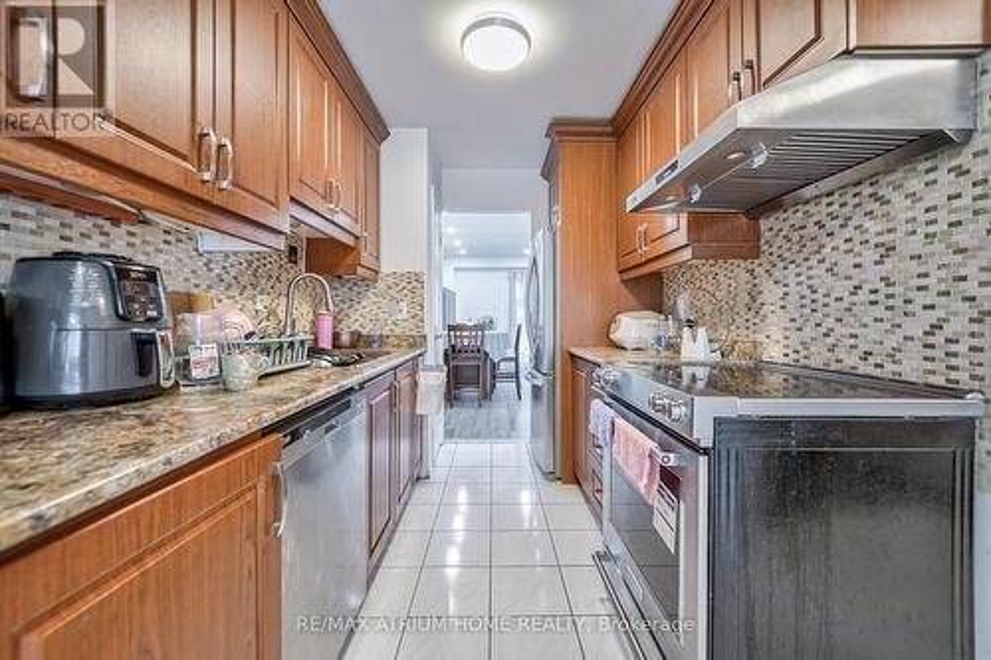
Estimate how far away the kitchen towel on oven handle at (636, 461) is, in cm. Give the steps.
Edge pixels: (614, 417), (652, 505)
True size ≈ 28.0 cm
Apparent size = sqrt((652 - 614)^2 + (505 - 417)^2) = 96 px
Focal length ≈ 460 px
Depth = focal length * true size / apparent size = 460 * 28.0 / 96 = 134.2 cm
